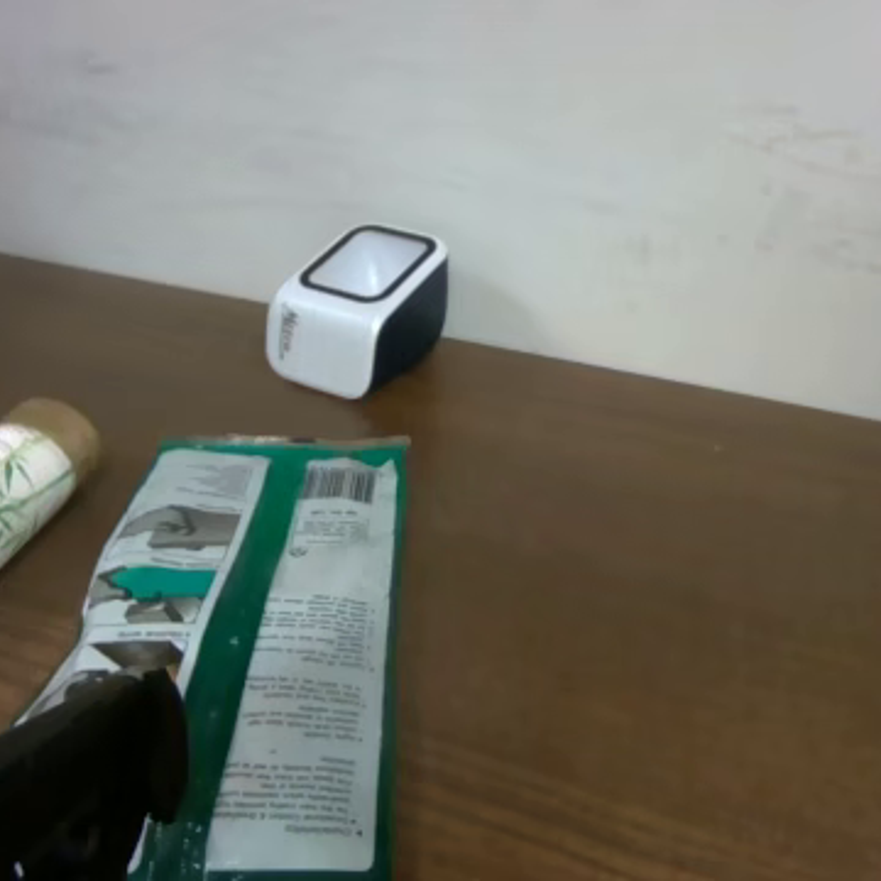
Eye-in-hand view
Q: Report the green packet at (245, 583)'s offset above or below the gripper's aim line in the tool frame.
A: Down by 12.6 cm
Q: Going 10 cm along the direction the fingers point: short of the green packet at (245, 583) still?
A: Yes
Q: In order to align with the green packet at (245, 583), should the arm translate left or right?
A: left
